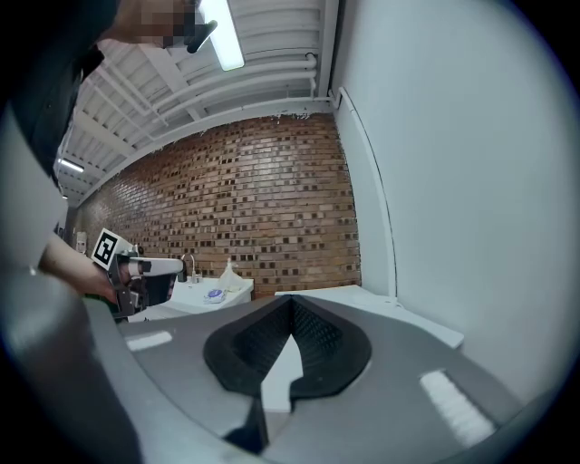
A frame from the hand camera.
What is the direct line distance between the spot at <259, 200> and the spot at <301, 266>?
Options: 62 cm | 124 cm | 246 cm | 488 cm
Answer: 62 cm
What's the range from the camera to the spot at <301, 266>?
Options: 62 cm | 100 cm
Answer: 100 cm
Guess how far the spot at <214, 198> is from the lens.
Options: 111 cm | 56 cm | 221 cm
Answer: 111 cm
